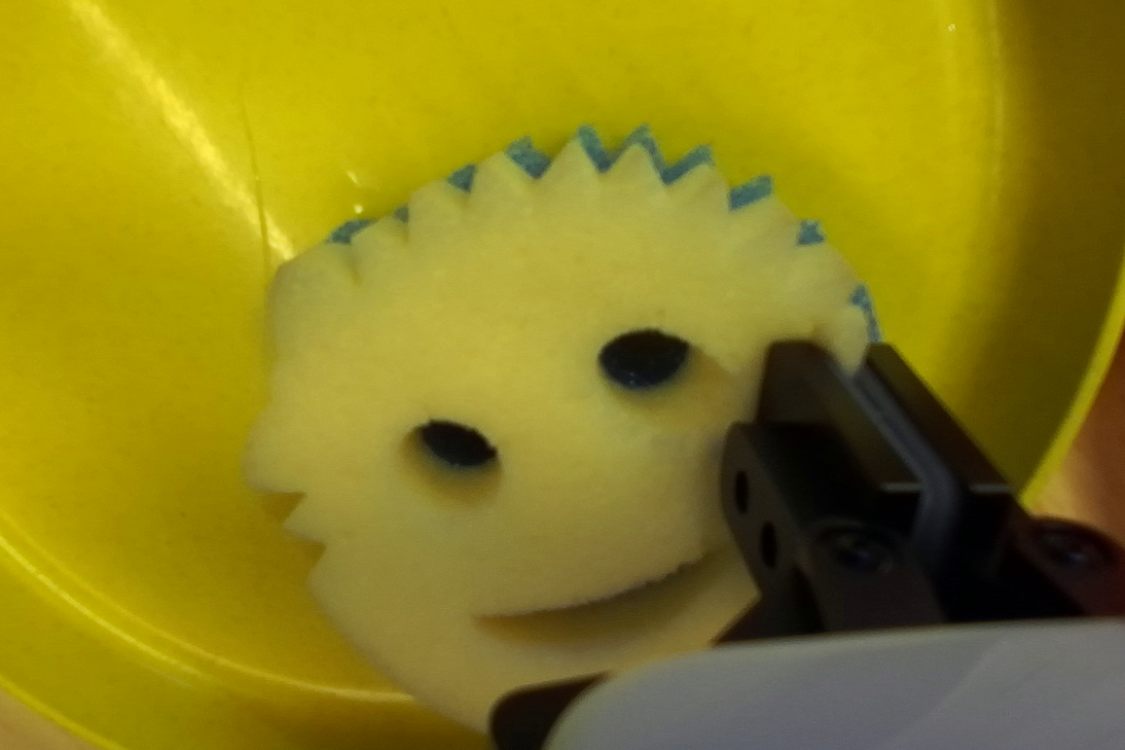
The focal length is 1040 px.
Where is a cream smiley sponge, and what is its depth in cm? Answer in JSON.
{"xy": [526, 326], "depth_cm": 15.5}
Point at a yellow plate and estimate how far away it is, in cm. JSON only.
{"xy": [47, 92], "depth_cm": 19.9}
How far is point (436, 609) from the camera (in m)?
0.178
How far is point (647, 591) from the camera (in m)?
0.174
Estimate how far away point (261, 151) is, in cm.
19.6
